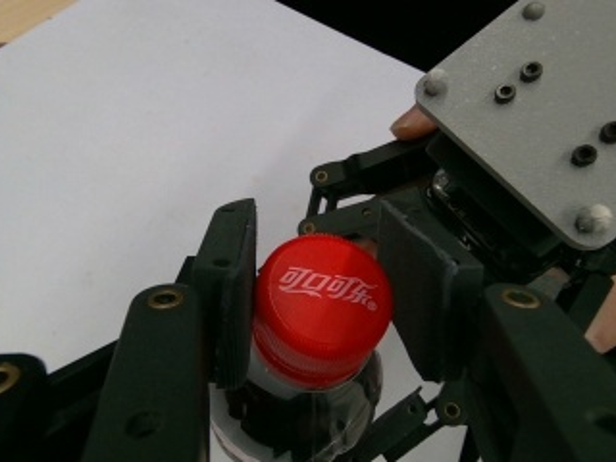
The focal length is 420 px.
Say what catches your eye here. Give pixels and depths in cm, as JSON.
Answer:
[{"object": "red cap", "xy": [322, 308], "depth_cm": 9.2}]

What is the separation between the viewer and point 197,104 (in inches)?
15.10

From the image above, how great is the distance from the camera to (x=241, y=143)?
1.225ft

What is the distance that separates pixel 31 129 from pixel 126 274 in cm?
15.4

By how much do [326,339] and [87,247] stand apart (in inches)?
10.07

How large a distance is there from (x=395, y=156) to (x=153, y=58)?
33.2 cm

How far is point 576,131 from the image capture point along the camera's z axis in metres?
0.095

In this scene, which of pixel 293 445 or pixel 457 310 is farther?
pixel 293 445

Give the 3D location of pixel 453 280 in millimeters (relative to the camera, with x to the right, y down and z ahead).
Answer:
(27, 9, 78)

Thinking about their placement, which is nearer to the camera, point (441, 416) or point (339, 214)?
point (441, 416)

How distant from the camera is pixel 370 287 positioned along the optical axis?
9.4cm

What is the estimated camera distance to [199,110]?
1.248ft

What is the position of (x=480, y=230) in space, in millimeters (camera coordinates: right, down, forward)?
(58, 0, 144)

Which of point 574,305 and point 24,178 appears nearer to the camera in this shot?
point 574,305

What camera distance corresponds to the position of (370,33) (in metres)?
0.588

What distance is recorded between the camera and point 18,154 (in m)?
0.317

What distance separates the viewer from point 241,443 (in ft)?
0.412

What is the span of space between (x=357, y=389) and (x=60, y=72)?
38.8 cm
